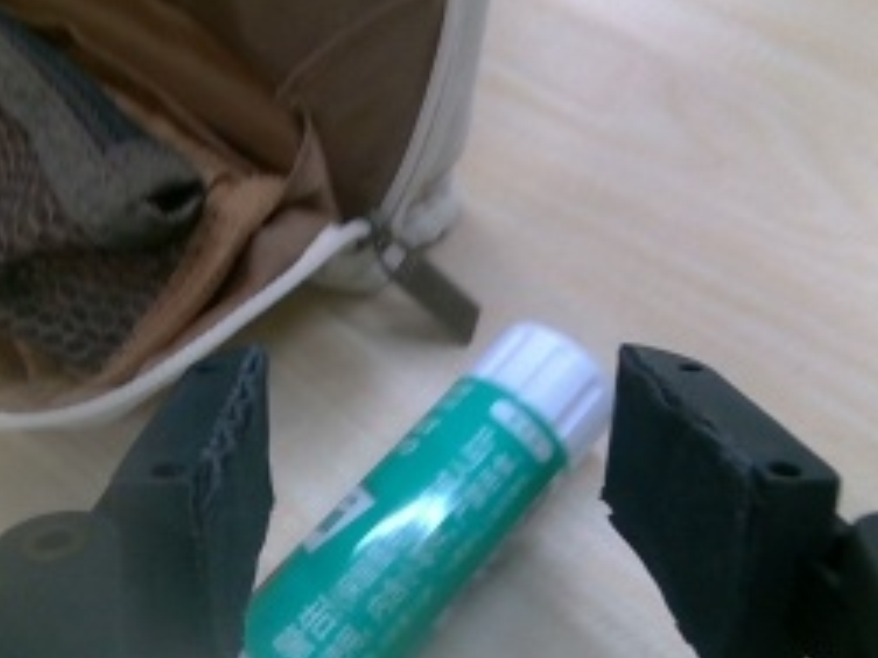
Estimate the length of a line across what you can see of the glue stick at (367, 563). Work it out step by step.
Physical size ≈ 2.2 cm
Opposite edges: (327, 523), (431, 627)
Size in the image = √((431 - 327)² + (627 - 523)²) = 147 px
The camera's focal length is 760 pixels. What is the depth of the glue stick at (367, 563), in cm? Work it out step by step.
Depth = focal length · physical size / size in the image = 760 · 2.2 / 147 = 11.4 cm
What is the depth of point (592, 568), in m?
0.135
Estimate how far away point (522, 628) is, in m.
0.130
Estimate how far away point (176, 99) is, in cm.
19.7
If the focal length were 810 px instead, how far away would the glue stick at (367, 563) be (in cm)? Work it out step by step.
Depth = focal length · physical size / size in the image = 810 · 2.2 / 147 = 12.1 cm
